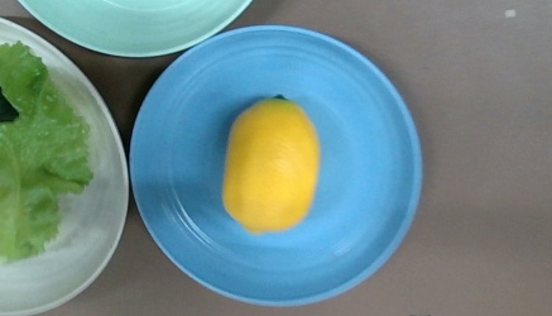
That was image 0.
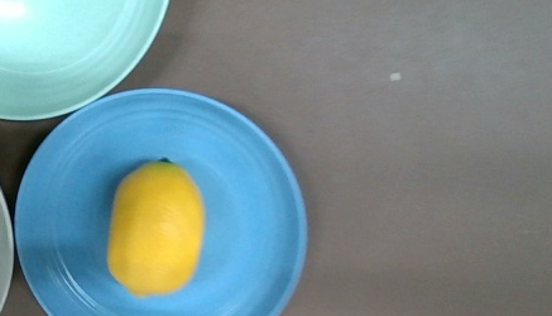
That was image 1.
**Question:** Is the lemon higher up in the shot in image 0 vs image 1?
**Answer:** yes

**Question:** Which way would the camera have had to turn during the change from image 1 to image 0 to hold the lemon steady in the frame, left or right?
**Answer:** right

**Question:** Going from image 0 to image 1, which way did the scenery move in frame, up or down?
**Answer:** down

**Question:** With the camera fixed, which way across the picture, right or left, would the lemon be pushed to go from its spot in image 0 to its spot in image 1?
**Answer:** left

